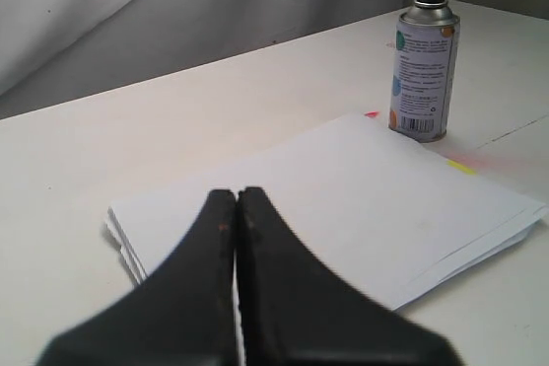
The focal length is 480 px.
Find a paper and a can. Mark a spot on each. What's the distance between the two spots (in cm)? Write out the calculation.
Paper: at (394, 218), depth ~ 41.3 cm
Can: at (427, 32), depth ~ 48.0 cm
Gap in the image plane ~ 17.7 cm
Depth gap = 48.0 - 41.3 = 6.7 cm
Straight-line distance = sqrt(gap in the image plane**2 + depth gap**2) = sqrt(17.7**2 + 6.7**2) = 18.9 cm
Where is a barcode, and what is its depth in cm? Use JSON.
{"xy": [421, 125], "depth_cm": 52.3}
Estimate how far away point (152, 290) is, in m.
0.072
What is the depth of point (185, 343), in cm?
5.5
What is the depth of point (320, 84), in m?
0.688
